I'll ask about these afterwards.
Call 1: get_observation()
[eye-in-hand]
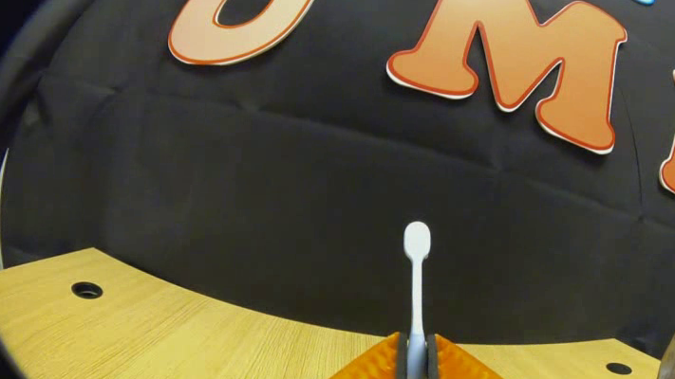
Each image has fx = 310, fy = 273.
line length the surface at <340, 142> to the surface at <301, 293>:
24.8 centimetres
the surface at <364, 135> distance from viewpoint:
39.5 centimetres
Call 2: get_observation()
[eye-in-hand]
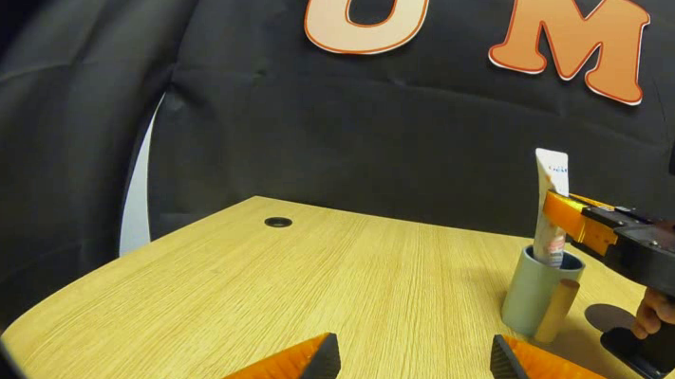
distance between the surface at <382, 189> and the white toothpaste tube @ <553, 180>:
44.3 centimetres
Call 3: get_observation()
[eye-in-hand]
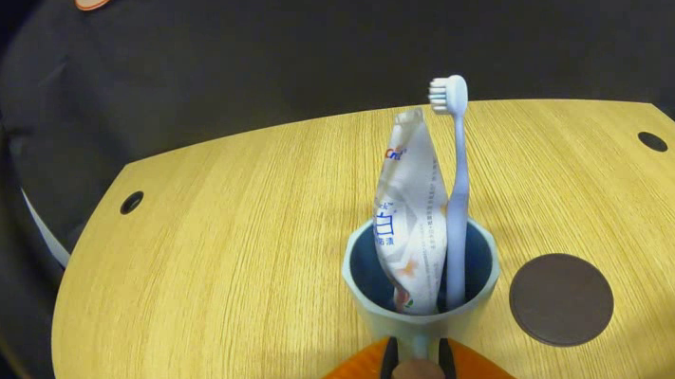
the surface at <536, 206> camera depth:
25.1 centimetres
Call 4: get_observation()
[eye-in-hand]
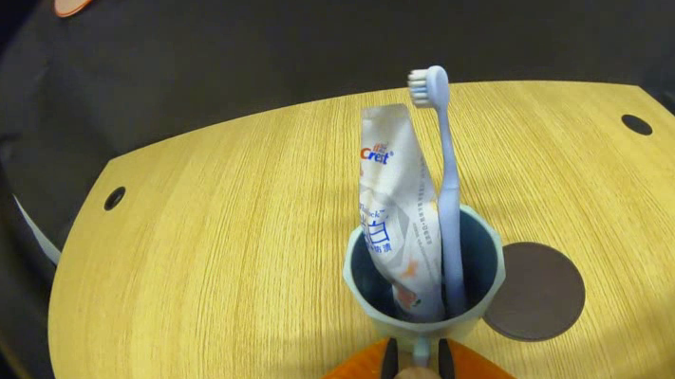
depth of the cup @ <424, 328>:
12.4 centimetres
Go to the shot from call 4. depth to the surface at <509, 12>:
28.6 centimetres
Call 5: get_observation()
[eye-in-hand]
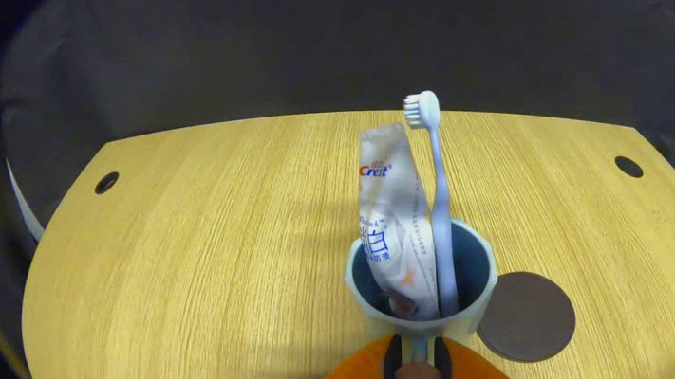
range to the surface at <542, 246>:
24.2 centimetres
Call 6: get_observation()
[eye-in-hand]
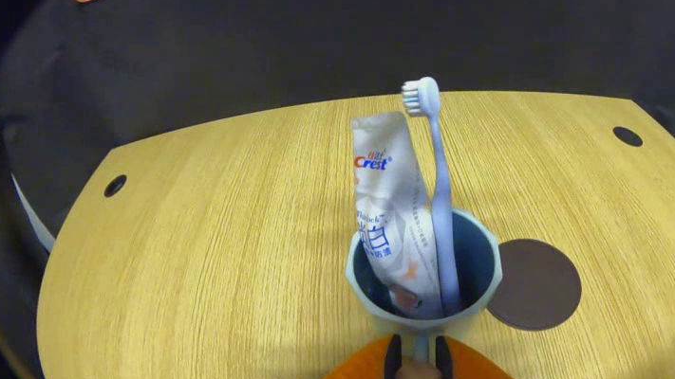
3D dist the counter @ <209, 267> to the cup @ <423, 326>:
24.4 centimetres
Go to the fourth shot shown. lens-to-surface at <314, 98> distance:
43.5 centimetres
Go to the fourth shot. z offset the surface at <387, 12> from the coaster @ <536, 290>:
12.1 centimetres
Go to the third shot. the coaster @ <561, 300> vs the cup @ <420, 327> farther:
The coaster
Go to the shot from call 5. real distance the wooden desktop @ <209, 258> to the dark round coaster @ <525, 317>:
30.3 centimetres
